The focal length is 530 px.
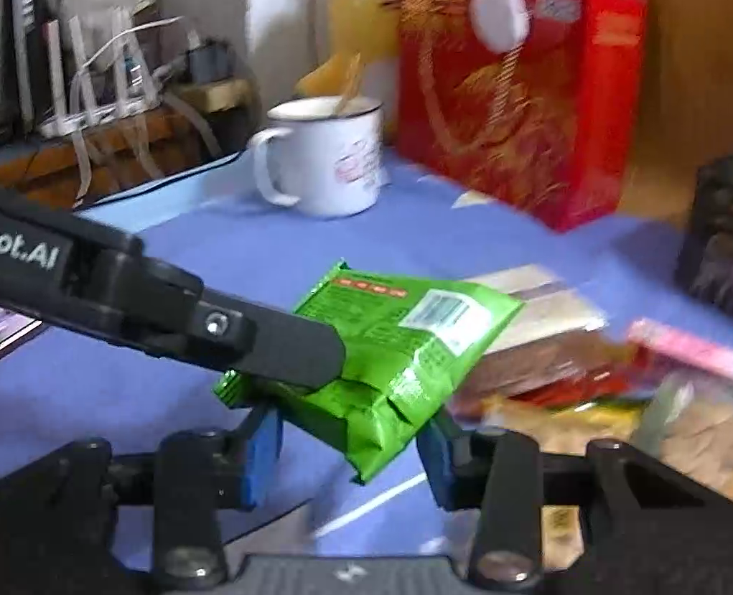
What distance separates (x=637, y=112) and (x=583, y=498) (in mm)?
421

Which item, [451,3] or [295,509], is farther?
[451,3]

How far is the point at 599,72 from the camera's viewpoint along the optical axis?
0.343m

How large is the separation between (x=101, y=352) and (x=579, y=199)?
0.359 metres

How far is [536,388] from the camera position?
0.737ft

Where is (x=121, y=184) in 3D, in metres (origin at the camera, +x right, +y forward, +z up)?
(-0.313, 0.623, 0.144)

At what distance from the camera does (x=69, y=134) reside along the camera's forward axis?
23.73 inches

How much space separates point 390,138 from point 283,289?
26.2 centimetres

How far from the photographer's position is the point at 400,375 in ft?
0.416

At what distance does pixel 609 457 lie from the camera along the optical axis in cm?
8.3

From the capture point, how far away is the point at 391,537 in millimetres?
183

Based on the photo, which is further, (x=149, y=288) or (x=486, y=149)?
(x=486, y=149)

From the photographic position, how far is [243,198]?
0.474 meters

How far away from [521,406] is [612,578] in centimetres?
16.1

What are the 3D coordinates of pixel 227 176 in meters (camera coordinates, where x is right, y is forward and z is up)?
(-0.139, 0.515, 0.122)

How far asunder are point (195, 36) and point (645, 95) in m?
0.593

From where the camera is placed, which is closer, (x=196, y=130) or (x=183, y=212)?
(x=183, y=212)

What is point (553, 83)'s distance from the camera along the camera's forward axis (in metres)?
0.355

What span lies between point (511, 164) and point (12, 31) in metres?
0.658

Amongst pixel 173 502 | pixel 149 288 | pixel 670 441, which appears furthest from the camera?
pixel 670 441

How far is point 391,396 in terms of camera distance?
124mm

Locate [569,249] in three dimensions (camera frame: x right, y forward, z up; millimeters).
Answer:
(153, 381, 36)

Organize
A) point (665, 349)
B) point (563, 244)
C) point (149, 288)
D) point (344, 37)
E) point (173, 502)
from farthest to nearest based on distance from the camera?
point (344, 37)
point (563, 244)
point (665, 349)
point (149, 288)
point (173, 502)
